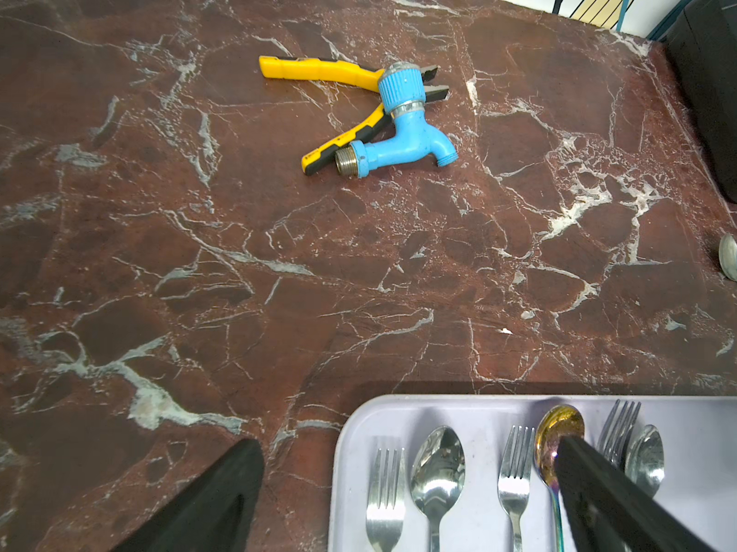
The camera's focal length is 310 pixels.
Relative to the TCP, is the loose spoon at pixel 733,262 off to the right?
Yes

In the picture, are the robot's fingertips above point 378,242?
No.

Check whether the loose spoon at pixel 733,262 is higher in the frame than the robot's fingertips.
Yes.

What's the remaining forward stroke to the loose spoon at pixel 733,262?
About 23.6 cm along the axis.

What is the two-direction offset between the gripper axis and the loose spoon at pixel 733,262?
The gripper should go 34.5 cm right and 5.0 cm down.

